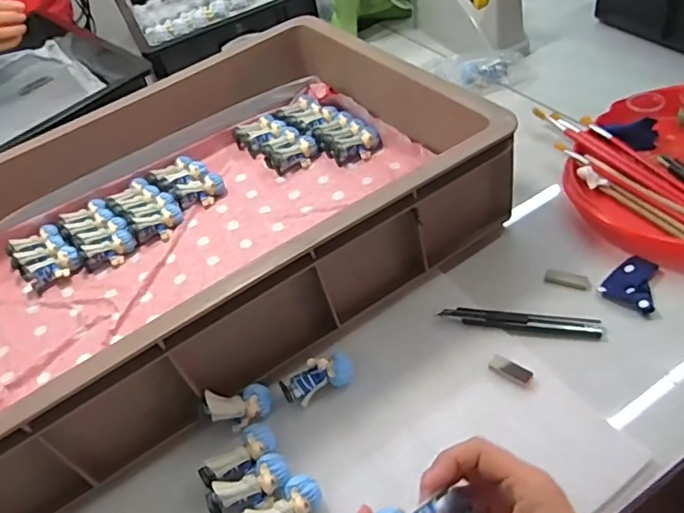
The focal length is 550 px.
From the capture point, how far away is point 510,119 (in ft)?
1.582

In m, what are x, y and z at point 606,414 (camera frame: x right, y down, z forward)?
(0.204, 0.122, 0.421)

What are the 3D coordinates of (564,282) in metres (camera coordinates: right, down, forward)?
(0.208, 0.024, 0.509)

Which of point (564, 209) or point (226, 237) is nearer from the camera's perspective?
point (564, 209)

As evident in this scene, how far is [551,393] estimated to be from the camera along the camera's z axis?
43.8 cm

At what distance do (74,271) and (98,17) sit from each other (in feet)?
3.322

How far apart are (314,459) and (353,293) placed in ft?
0.470

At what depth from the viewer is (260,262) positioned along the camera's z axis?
1.440 ft

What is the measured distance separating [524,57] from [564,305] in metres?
0.406

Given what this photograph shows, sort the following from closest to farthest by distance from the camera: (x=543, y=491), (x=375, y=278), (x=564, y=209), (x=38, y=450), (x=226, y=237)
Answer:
1. (x=543, y=491)
2. (x=38, y=450)
3. (x=375, y=278)
4. (x=564, y=209)
5. (x=226, y=237)

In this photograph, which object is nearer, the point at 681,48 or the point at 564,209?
the point at 564,209

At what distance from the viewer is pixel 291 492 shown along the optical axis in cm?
39.8

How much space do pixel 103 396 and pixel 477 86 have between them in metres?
0.614

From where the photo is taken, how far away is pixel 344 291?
48.2 centimetres

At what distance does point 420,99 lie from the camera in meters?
0.574

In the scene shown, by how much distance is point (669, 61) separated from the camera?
721mm

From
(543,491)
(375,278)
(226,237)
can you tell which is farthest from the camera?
(226,237)

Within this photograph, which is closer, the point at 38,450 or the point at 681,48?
the point at 38,450

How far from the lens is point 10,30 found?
86.5 cm

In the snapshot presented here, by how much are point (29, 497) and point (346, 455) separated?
0.243 m

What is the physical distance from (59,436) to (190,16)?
0.827 m

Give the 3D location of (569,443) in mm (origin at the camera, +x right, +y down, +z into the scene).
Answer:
(172, 142, 413)

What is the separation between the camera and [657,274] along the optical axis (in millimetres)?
496
